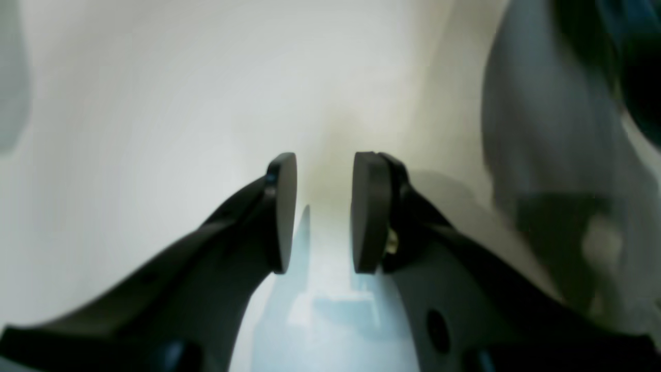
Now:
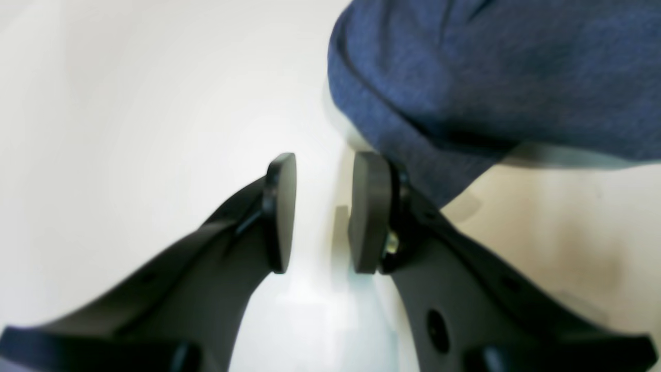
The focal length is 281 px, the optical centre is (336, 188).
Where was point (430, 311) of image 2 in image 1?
on the gripper
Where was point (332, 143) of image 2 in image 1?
hidden
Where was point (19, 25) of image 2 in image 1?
out of view
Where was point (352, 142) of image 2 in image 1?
hidden
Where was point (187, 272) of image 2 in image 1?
on the gripper
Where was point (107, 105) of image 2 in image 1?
out of view
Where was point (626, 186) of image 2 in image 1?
hidden
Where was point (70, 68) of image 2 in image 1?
out of view
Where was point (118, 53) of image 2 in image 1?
out of view
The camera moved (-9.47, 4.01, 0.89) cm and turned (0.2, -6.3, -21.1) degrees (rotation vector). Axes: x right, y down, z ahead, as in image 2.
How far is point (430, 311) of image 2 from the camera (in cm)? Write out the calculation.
Same point in image 1: it moves with the camera, so can't triangulate
Depth by eye ≈ 7.7 cm
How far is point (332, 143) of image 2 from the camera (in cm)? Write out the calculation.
Same point in image 1: hidden, so can't triangulate
Depth by eye ≈ 17.1 cm
